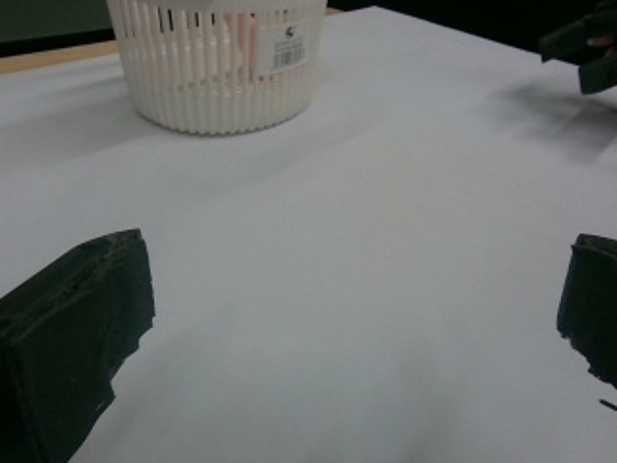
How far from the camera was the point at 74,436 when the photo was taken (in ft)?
0.21

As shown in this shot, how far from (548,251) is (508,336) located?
77mm

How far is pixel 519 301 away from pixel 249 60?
0.21 metres

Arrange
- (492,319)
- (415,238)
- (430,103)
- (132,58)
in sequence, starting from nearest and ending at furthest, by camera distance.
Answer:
(492,319)
(415,238)
(132,58)
(430,103)

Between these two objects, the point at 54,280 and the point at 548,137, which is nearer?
the point at 54,280

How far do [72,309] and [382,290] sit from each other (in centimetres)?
15.9

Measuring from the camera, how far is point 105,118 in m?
0.31

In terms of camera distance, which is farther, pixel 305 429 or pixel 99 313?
pixel 305 429

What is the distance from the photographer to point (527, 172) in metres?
0.30

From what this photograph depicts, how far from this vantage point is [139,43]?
0.868 feet

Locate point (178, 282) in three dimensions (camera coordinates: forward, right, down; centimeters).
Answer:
(19.5, -6.0, 2.4)

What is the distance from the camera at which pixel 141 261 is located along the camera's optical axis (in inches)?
3.22

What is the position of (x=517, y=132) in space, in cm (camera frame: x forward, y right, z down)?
(35.8, 18.1, -8.6)

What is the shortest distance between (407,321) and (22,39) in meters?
1.82

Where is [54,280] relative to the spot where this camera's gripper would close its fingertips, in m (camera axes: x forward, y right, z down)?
(-0.048, -0.051, 0.000)

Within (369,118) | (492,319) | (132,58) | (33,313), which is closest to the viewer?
(33,313)

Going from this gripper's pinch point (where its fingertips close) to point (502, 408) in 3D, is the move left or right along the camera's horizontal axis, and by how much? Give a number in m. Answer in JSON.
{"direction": "right", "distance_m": 0.065}

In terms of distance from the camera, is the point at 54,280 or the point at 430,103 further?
the point at 430,103

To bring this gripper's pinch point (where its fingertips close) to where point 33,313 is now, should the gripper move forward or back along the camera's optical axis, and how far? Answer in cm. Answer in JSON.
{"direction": "back", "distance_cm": 5.5}

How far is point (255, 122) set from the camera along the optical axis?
0.30 m

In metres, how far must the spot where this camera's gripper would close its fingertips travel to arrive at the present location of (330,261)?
0.10

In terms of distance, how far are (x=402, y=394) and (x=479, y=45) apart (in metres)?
0.53

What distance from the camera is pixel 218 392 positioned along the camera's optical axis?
0.513ft

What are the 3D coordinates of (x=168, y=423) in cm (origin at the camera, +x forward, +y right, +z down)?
(14.6, -4.9, 6.7)

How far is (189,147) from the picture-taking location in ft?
0.94

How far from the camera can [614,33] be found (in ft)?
1.19

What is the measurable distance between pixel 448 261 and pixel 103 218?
0.18m
